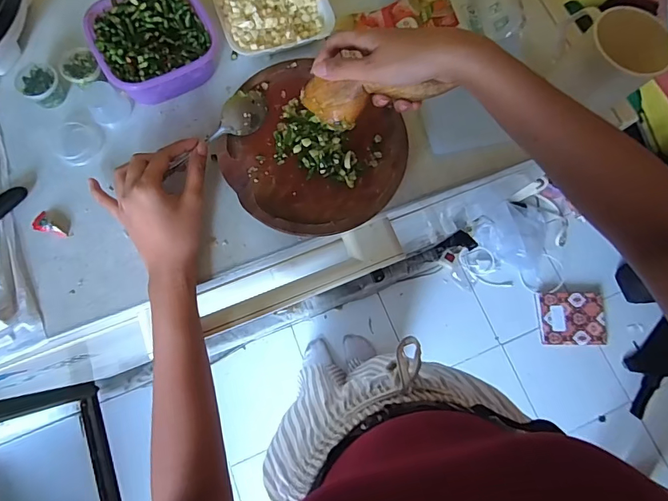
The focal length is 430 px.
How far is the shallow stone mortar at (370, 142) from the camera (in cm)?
44.7
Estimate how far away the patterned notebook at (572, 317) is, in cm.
141.4
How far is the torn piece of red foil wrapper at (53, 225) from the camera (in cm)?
42.8
